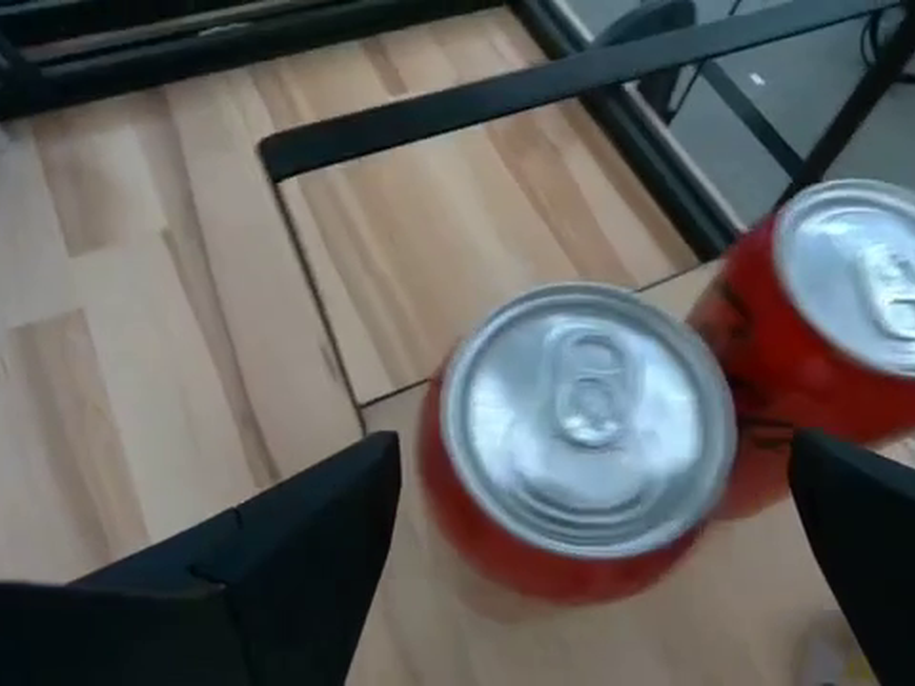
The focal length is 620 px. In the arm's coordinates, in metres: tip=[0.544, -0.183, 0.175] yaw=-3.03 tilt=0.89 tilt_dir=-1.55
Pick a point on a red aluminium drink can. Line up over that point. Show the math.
Red aluminium drink can: at (851, 315)
Going straight down, the gripper lands at: (603, 452)
Offset right in the picture ≈ 0.056 m
Offset up in the picture ≈ 0.034 m
Picture right, in the arm's axes = (cos(yaw), sin(yaw)) = (cos(-3.03), sin(-3.03)) = (-0.994, -0.111)
Picture up, in the arm's axes = (-sin(yaw), cos(yaw)) = (0.111, -0.994)
Move = offset right × picture right + offset up × picture up = 0.056 × (-0.994, -0.111) + 0.034 × (0.111, -0.994) = (-0.052, -0.040) m
Target = tip + move = (0.544, -0.183) + (-0.052, -0.040) = (0.492, -0.223) m
Length of the move = √((-0.052)² + (-0.040)²) = 0.066 m
Lined up before moving (within 0.02 m)? 0.066 ≥ 0.02, so no
